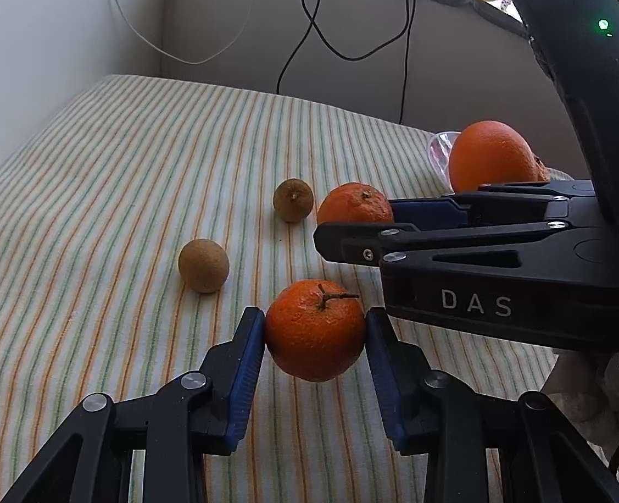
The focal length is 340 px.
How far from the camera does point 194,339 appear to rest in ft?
0.469

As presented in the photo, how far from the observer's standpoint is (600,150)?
59mm

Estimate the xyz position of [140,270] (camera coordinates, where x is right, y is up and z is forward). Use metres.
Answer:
(-0.087, -0.011, 0.159)

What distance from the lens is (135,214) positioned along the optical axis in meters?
0.182

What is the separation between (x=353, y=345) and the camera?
110 mm

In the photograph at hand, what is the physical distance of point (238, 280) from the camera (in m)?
0.172

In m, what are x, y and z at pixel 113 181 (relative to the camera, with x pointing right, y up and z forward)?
(-0.132, 0.045, 0.197)

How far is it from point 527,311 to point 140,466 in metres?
0.137

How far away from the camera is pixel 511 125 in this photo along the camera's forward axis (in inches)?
21.49

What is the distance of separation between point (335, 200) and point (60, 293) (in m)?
0.149

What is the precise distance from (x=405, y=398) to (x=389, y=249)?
56mm

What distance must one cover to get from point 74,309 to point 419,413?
15.4cm

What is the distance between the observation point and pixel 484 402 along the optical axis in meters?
0.073

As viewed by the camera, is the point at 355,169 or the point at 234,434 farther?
the point at 355,169

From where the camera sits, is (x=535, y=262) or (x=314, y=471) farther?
(x=314, y=471)

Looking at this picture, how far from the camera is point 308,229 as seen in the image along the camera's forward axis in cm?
21.0

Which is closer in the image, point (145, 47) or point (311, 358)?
point (311, 358)
